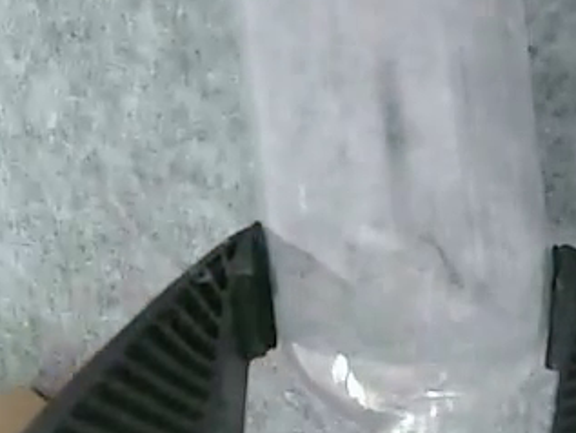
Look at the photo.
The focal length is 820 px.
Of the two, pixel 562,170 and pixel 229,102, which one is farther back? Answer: pixel 229,102
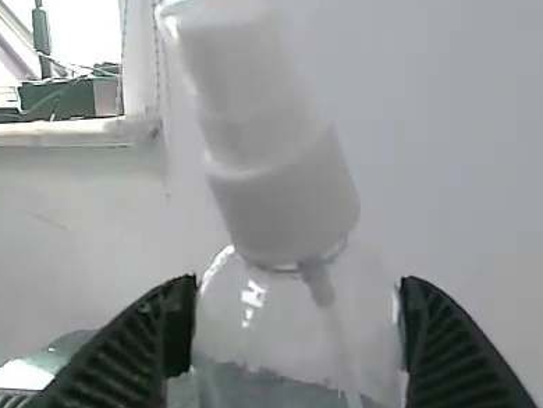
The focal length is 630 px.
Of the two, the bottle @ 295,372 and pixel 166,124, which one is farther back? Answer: pixel 166,124
